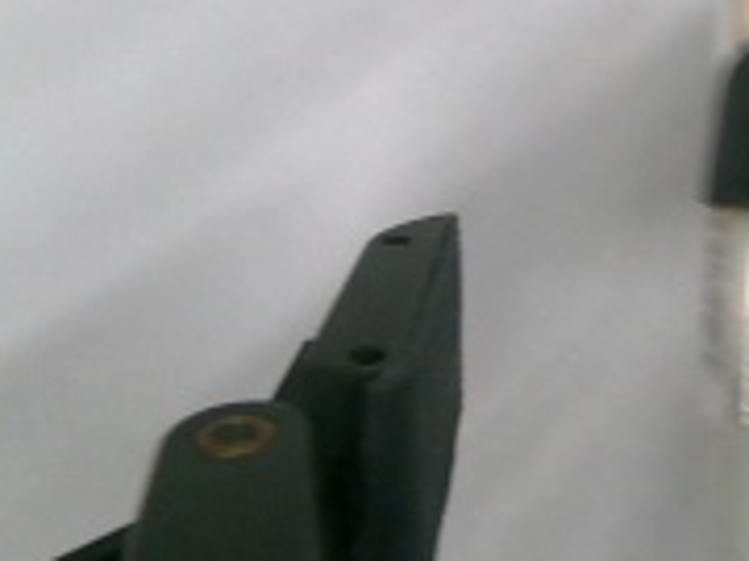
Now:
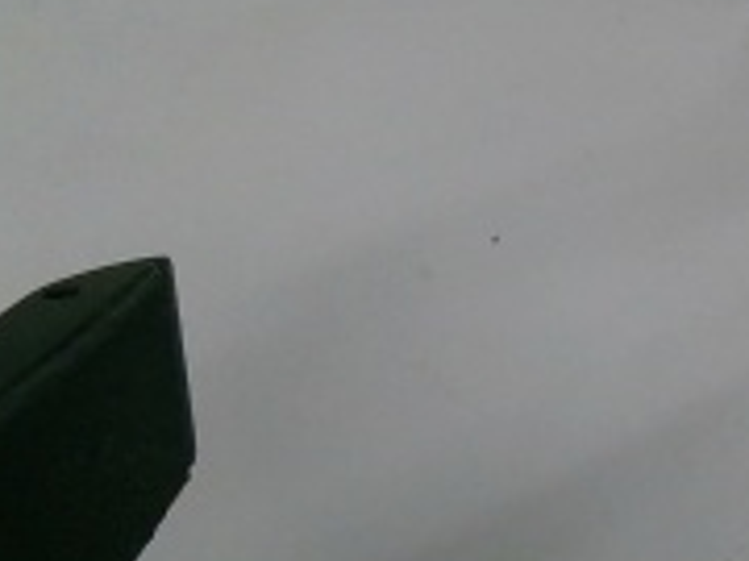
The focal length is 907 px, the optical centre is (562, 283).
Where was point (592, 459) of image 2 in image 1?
out of view
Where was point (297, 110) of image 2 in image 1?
out of view
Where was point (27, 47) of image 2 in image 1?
out of view
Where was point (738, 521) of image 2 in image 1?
[93, 320]
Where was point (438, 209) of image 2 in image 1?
out of view
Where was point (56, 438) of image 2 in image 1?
on the gripper
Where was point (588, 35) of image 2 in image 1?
out of view
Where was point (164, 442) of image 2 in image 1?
on the gripper
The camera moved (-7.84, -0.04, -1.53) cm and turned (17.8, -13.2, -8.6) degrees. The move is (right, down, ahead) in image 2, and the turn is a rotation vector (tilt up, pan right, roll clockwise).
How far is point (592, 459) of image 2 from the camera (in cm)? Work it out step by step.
In image 1: out of view, so can't triangulate
Depth ≈ 16.9 cm
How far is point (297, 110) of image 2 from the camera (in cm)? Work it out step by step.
In image 1: out of view, so can't triangulate
Depth ≈ 19.1 cm
